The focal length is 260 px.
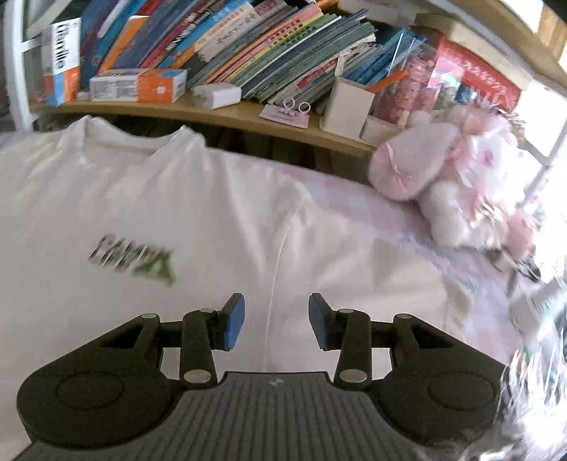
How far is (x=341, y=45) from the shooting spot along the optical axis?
0.944ft

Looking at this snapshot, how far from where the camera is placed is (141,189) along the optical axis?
24.0cm

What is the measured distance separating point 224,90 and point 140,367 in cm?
34.6

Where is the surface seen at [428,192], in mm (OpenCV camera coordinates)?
(188, -52, 281)

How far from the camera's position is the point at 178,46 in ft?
0.970

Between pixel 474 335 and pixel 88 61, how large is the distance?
665 mm

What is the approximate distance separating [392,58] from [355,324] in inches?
14.68

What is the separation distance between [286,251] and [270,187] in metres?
0.080

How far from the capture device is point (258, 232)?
23.2 centimetres

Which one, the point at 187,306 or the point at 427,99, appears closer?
the point at 187,306

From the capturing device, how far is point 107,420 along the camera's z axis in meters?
0.036

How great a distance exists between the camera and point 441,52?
0.871ft

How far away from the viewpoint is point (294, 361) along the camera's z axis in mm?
165

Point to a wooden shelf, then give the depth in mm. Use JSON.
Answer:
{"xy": [226, 117], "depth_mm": 318}

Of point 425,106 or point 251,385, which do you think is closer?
point 251,385

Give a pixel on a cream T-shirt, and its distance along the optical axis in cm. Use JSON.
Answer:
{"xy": [141, 198], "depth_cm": 23.3}

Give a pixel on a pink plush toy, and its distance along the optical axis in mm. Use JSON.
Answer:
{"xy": [453, 170], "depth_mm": 250}

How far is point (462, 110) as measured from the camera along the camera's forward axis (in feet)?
0.830

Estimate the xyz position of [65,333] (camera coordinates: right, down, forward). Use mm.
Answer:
(-145, 68, 132)
